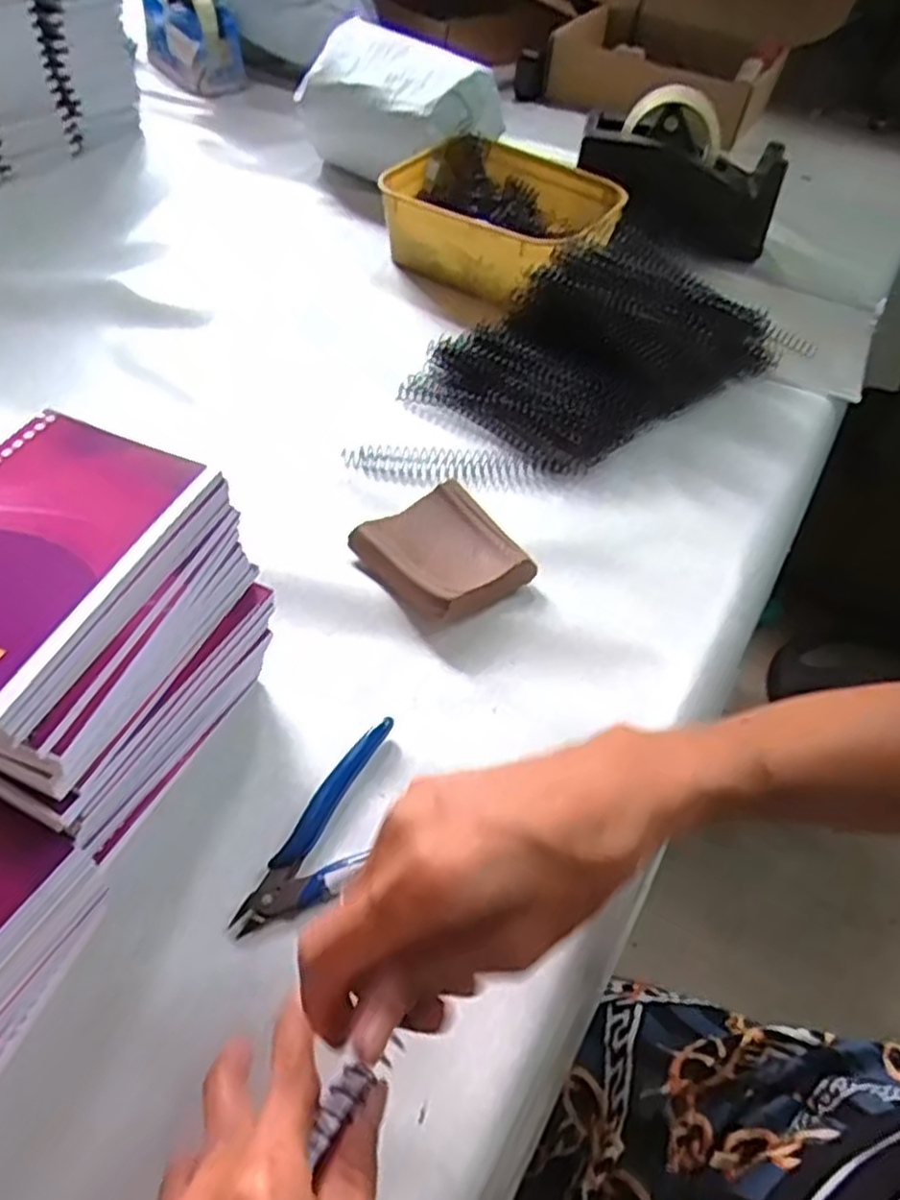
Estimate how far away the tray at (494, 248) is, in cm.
70.2
